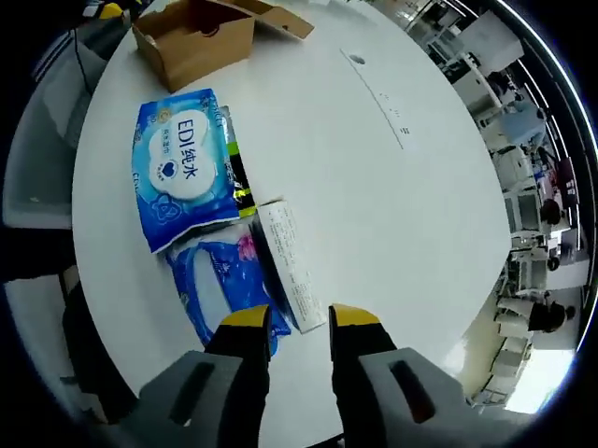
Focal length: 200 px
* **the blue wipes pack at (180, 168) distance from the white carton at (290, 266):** 14.3 centimetres
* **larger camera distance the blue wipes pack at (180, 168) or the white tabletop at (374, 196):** the white tabletop
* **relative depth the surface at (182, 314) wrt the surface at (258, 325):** 9.3 centimetres
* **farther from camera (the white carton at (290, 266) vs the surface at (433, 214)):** the surface at (433, 214)
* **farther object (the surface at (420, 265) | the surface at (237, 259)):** the surface at (420, 265)
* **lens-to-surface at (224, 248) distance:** 16.2 centimetres
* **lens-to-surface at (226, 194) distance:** 17.5 centimetres
